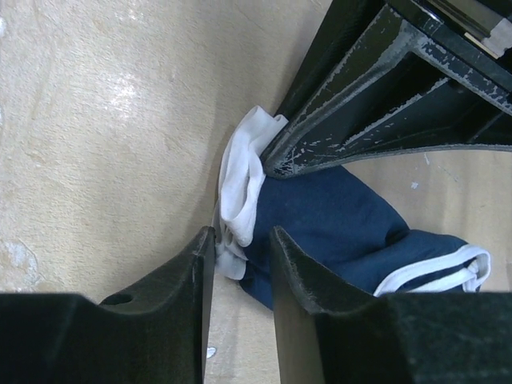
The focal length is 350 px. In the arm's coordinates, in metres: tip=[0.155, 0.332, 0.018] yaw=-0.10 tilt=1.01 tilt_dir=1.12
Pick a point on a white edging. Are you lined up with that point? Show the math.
White edging: pixel (246, 171)
Spot straight below the gripper: (242, 233)
Error right in the picture ≈ 0.003 m
Error up in the picture ≈ 0.027 m
Picture right, in the arm's axes = (cos(yaw), sin(yaw)) = (cos(-0.10), sin(-0.10)) = (0.995, -0.100)
Picture up, in the arm's axes = (-sin(yaw), cos(yaw)) = (0.100, 0.995)
Move = error right · picture right + error up · picture up = 0.003 · (0.995, -0.100) + 0.027 · (0.100, 0.995) = (0.006, 0.027) m
Target = tip + move = (0.155, 0.332) + (0.006, 0.027) = (0.161, 0.359) m
Distance to move = √(0.006² + 0.027²) = 0.028 m
Lined up (within 0.02 m)? 0.028 ≥ 0.02, so no
